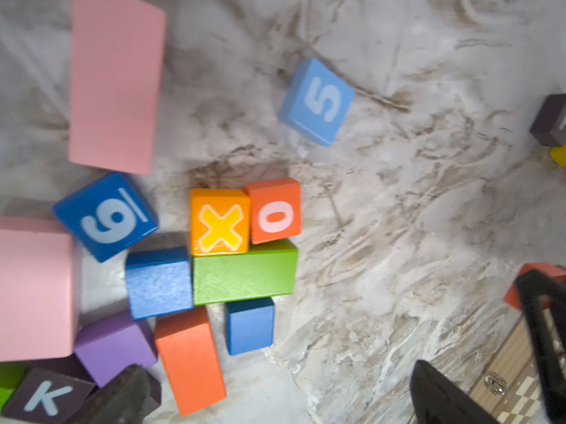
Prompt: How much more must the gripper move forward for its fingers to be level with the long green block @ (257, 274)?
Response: 0.061 m

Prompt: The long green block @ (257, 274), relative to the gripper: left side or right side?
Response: left

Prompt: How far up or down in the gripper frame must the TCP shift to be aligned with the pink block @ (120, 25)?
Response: up by 0.105 m

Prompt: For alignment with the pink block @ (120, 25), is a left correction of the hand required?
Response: yes

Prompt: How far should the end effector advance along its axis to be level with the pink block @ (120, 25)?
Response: 0.056 m

